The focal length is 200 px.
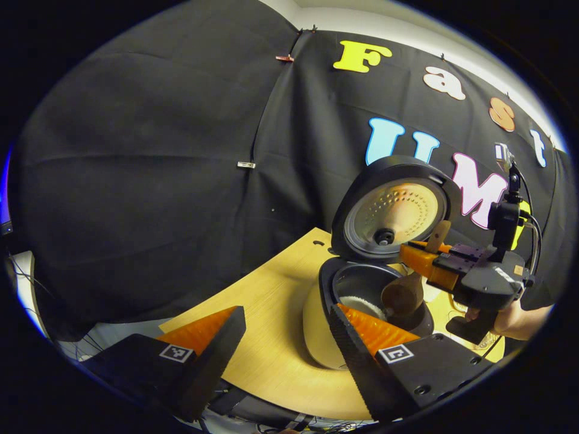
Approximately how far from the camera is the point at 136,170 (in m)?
0.441

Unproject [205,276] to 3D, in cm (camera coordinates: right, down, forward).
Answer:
(-45.6, 36.5, 92.9)

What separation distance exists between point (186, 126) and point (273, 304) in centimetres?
68.8

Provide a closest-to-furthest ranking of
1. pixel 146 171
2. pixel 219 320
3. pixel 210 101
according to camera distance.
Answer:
pixel 219 320 → pixel 146 171 → pixel 210 101

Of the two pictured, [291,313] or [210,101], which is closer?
[291,313]

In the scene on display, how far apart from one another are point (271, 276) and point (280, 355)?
0.259 metres

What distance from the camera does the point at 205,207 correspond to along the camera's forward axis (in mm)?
788

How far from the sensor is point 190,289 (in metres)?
0.844

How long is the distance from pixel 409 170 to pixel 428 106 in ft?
2.510

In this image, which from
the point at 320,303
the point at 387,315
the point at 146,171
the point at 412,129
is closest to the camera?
the point at 320,303

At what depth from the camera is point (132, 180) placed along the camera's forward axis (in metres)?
0.444

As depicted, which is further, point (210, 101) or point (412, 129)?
point (412, 129)

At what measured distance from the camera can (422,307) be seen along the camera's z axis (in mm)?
263

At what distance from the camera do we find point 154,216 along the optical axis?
566 mm

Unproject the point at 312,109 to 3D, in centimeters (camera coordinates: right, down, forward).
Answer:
(11.5, -60.0, 80.5)

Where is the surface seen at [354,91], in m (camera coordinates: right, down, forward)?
(0.319, -0.697, 0.708)

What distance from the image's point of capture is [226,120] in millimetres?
678

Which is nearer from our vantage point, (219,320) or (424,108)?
(219,320)

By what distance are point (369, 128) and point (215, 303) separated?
3.072ft

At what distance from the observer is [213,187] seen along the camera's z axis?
2.584 ft

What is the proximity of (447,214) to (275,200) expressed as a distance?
81.8 cm

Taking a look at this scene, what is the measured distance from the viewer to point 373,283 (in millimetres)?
380

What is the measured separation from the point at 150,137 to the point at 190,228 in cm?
45.5
